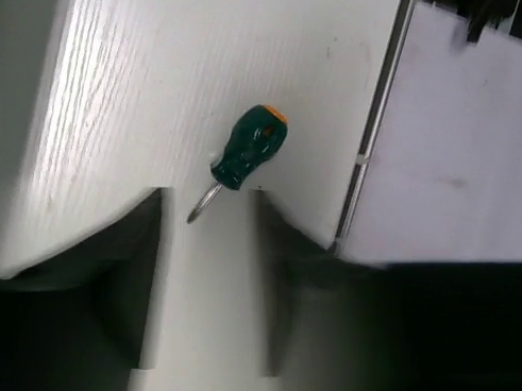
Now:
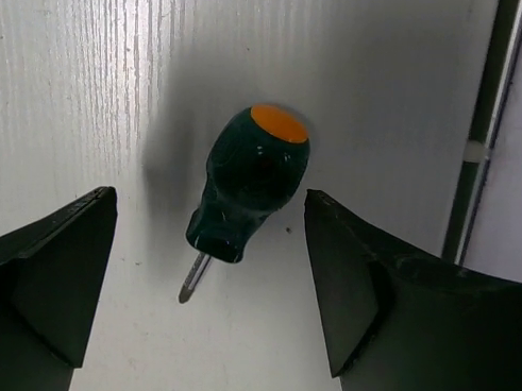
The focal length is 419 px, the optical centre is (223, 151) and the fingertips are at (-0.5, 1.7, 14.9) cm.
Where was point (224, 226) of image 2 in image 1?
[238, 163]
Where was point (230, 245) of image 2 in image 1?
[237, 176]
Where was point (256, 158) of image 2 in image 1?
[265, 126]
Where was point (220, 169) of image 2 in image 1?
[244, 129]
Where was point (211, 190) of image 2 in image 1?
[235, 141]
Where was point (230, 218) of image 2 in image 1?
[243, 158]
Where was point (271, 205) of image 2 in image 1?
[266, 154]
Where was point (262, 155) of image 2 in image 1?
[268, 125]
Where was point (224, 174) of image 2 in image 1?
[246, 132]
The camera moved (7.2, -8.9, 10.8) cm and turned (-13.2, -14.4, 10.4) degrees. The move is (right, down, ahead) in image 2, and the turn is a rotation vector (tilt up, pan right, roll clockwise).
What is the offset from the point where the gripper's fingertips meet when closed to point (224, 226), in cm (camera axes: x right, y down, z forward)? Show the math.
Match in image 1: (238, 163)
Lens distortion: small
Without the rotation = (238, 163) rotated by (13.2, 14.4, -10.4) degrees = (341, 51)
Parallax in y = 51 − 226 = -175 px
Pixels from centre = 51 − 151 = -100 px
Depth = (focal length × move down − pixels from centre × move ahead) ÷ parallax = (419 × (-8.9) − (-100) × 10.8) ÷ (-175) = (-3729.1 − (-1080)) ÷ (-175) = -2649.1 ÷ (-175) = 15.1 cm
Right of the camera = (x − centre x) × depth ÷ focal length = (224 − 223) × 15.1 ÷ 419 = 0.0 cm
Down from the camera = (y − centre y) × depth ÷ focal length = (226 − 151) × 15.1 ÷ 419 = 2.7 cm
From the fingertips = (right, down, depth) − fingertips = (0.0, 2.7, 15.1) − (-0.5, 1.7, 14.9) = (0.5, 1.0, 0.2) cm
Between the fingers? yes
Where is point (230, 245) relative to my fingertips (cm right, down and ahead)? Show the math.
Match in image 1: (237, 176)
Lens distortion: small
Without the rotation = (237, 176) rotated by (13.2, 14.4, -10.4) degrees = (342, 65)
Parallax in y = 65 − 245 = -180 px
Pixels from centre = 65 − 151 = -86 px
Depth = (focal length × move down − pixels from centre × move ahead) ÷ parallax = (419 × (-8.9) − (-86) × 10.8) ÷ (-180) = (-3729.1 − (-928.8)) ÷ (-180) = -2800.3 ÷ (-180) = 15.6 cm
Right of the camera = (x − centre x) × depth ÷ focal length = (230 − 223) × 15.6 ÷ 419 = 0.3 cm
Down from the camera = (y − centre y) × depth ÷ focal length = (245 − 151) × 15.6 ÷ 419 = 3.5 cm
From the fingertips = (right, down, depth) − fingertips = (0.3, 3.5, 15.6) − (-0.5, 1.7, 14.9) = (0.8, 1.8, 0.7) cm
Between the fingers? maybe
